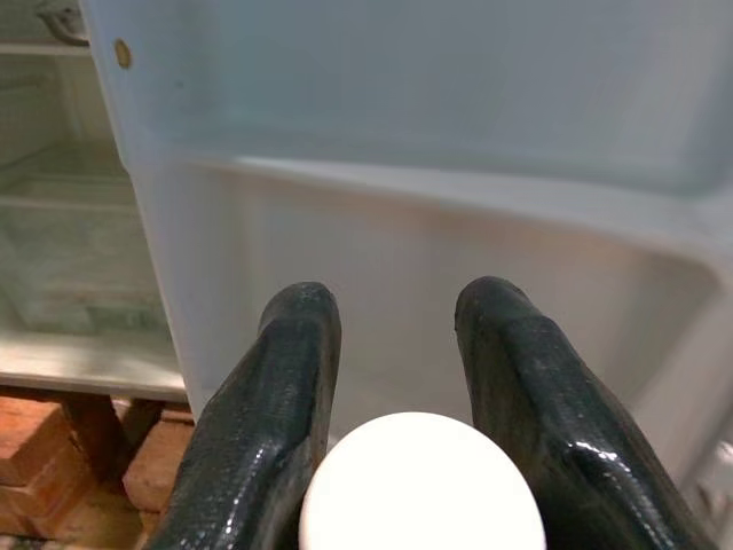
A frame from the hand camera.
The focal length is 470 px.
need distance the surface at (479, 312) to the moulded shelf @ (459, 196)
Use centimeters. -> Around 14.8 centimeters, point to point.
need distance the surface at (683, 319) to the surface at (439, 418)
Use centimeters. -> Around 20.5 centimeters, point to point.
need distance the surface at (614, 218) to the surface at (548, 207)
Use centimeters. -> Around 2.9 centimeters, point to point.
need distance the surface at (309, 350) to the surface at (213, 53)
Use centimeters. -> Around 28.2 centimeters, point to point.
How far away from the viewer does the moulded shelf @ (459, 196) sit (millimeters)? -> About 226 millimeters.
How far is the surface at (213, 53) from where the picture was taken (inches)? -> Around 11.5 inches.
